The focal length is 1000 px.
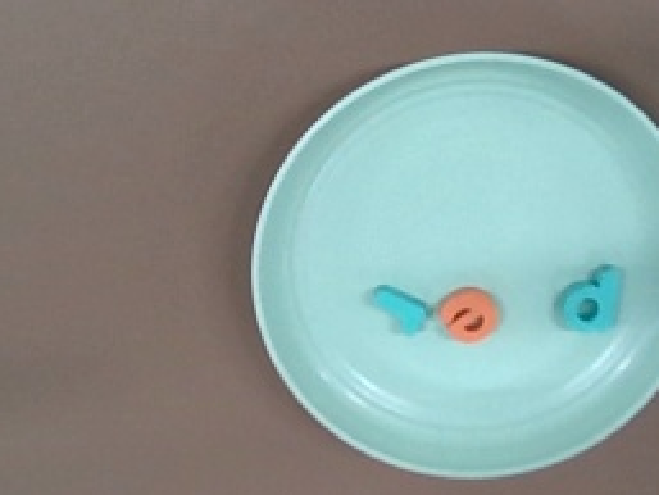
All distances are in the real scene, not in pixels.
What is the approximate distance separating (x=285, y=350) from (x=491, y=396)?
10.3 centimetres

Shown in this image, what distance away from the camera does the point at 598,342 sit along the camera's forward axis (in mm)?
458

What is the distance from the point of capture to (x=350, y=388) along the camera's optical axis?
1.538 feet

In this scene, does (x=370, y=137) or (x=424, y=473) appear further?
(x=424, y=473)

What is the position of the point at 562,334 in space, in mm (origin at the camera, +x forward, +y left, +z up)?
(460, -111, -41)

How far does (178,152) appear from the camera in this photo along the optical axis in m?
0.447

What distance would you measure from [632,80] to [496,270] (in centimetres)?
10.3

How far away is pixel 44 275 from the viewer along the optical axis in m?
0.471

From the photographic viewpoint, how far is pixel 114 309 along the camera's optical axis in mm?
475

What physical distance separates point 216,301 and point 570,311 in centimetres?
16.4

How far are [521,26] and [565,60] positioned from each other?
23 millimetres

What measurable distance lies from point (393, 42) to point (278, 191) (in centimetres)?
7.9

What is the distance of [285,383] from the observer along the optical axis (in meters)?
0.482

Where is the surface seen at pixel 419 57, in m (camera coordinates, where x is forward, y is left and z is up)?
(0.425, -0.039, 0.079)

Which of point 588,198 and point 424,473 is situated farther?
point 424,473

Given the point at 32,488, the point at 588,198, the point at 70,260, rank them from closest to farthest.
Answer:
the point at 588,198, the point at 70,260, the point at 32,488

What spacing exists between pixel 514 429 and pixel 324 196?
0.146 m

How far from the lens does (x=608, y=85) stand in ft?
1.387

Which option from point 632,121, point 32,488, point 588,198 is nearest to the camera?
point 632,121

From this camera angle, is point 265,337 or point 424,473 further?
point 424,473

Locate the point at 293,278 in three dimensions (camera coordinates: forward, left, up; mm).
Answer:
(451, 15, -14)

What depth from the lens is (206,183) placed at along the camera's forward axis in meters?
0.451

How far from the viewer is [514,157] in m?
0.434
